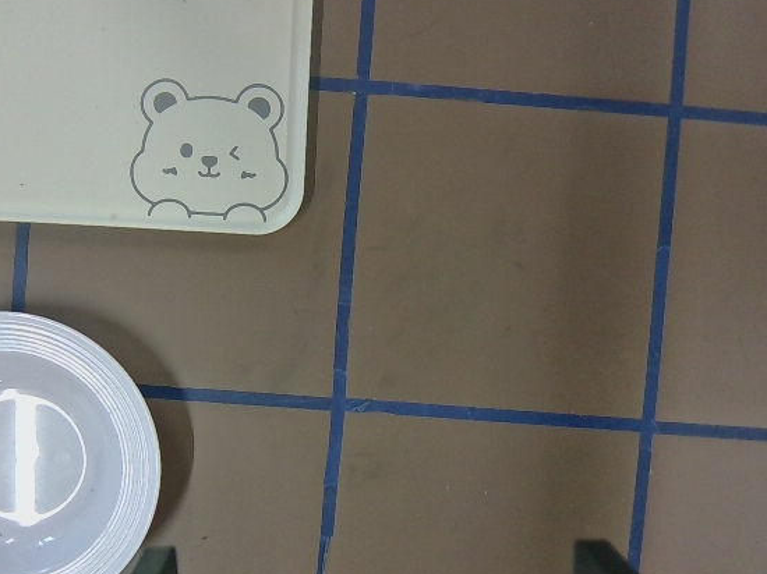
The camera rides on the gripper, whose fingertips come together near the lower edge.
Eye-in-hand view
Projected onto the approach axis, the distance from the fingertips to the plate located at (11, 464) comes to 0.321 metres.
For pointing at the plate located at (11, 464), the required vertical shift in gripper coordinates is down.
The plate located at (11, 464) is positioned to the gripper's left.
